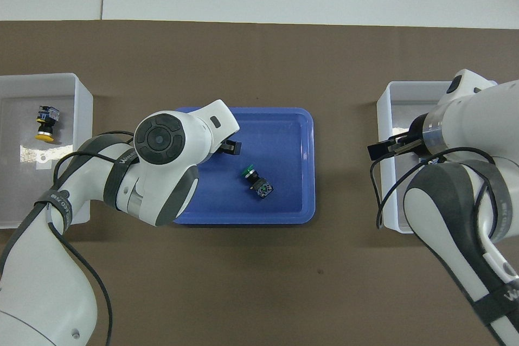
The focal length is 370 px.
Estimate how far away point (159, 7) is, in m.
0.933
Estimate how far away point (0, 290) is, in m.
0.394
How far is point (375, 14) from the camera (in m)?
0.941
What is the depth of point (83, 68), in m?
0.904
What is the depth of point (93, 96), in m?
0.883
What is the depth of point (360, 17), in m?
0.937
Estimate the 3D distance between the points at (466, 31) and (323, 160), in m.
0.489
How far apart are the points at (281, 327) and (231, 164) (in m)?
0.389
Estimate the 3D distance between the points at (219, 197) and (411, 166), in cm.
46.6
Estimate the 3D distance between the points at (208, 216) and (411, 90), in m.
0.564
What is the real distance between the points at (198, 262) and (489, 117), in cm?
64.8
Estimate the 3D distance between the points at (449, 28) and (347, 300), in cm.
71.1
